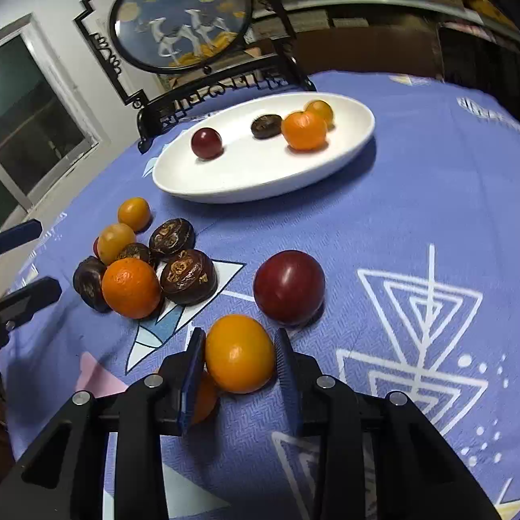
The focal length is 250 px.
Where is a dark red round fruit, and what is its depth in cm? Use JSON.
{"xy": [289, 284], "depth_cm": 11.2}
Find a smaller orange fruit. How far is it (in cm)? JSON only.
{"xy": [302, 129], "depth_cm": 20.0}
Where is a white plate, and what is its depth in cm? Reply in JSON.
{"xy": [253, 169], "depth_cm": 23.7}
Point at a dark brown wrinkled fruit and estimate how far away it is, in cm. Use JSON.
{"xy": [89, 273], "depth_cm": 18.3}
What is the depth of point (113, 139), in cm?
114.3
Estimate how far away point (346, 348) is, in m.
0.12
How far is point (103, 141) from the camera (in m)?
1.11
